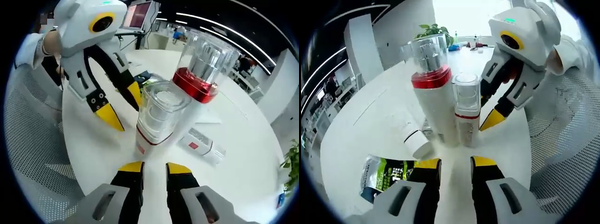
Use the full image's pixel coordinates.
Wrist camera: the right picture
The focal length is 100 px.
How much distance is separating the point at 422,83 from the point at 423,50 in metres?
0.031

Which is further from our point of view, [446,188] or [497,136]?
[497,136]

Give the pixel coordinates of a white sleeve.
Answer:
(574, 49)

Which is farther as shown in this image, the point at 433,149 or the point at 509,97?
the point at 433,149

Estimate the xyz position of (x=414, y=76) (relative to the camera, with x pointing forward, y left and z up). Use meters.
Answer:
(0.092, 0.039, 0.037)

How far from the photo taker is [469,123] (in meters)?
0.117

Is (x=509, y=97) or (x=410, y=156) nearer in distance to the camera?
(x=509, y=97)

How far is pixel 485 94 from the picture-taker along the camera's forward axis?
0.150 meters

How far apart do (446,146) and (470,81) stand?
0.413 ft

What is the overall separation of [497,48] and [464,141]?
15.8cm

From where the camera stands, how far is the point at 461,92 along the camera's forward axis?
96 millimetres

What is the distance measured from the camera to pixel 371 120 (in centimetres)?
25.9

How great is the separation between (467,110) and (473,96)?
17 millimetres

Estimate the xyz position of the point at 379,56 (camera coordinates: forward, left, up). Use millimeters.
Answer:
(1843, 2031, 1545)

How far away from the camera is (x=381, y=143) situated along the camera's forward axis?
0.621 ft

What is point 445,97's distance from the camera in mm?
101

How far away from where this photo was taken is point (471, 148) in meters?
0.165

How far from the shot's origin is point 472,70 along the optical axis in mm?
424
